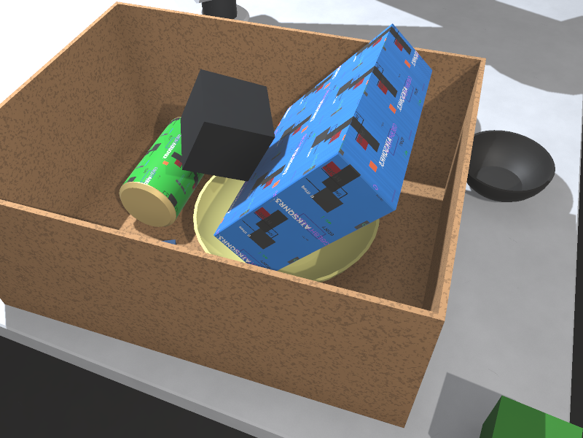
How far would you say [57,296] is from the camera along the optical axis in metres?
0.476

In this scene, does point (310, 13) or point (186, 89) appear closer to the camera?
point (186, 89)

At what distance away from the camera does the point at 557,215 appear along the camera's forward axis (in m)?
0.601

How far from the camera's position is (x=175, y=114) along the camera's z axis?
0.687 m

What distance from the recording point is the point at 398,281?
0.541m

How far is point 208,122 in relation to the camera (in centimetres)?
42.3

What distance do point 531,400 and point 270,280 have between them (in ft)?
0.895

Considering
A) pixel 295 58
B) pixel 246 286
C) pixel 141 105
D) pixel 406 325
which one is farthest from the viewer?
pixel 141 105

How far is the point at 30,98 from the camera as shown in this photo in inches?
19.64

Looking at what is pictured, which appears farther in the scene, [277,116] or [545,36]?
[545,36]

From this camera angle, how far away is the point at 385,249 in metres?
0.569

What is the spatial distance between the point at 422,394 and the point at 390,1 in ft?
2.368

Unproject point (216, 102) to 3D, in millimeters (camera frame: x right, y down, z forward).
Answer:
(-62, -96, 441)

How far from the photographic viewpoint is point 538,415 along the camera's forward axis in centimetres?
39.3

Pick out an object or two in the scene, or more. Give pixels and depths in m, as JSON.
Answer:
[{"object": "can", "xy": [159, 181], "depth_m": 0.553}, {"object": "cube", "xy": [225, 126], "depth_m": 0.430}]

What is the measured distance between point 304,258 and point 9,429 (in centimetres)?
120.5

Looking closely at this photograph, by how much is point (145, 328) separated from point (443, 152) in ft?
1.202

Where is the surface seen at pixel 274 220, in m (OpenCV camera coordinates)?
(-0.013, 0.001, 0.415)
